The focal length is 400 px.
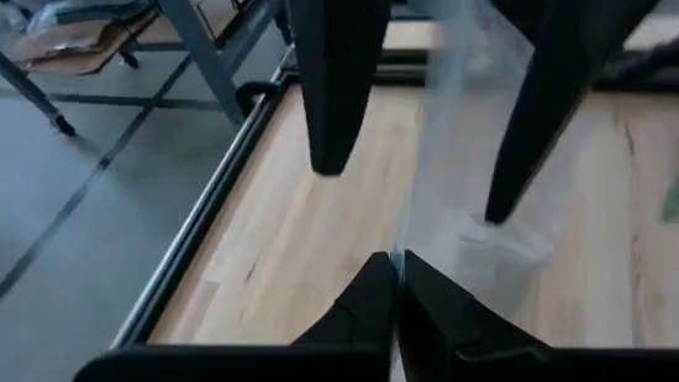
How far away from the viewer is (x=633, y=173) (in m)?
0.444

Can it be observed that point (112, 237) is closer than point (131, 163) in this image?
Yes

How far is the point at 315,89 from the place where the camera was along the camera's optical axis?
0.334 ft

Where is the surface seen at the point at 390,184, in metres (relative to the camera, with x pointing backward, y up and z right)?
(-0.518, 0.008, 0.067)

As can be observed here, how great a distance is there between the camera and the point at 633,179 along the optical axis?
439mm

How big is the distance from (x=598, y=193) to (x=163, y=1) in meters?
1.334

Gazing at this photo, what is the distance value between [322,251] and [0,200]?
2.352m

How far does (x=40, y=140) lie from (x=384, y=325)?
9.513ft

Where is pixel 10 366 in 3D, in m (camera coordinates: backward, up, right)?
(-1.468, -0.632, -1.182)

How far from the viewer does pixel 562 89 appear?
7.3 cm

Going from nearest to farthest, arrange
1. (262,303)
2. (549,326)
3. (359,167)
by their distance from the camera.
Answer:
(549,326) < (262,303) < (359,167)

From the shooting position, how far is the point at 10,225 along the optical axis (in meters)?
1.959

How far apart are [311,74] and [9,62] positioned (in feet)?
8.109

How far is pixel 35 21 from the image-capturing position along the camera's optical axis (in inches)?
82.38

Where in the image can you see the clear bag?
(420, 197)

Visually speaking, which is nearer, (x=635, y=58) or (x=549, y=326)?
(x=549, y=326)

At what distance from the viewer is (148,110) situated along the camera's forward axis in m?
2.298

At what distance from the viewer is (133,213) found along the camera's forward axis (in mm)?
1813
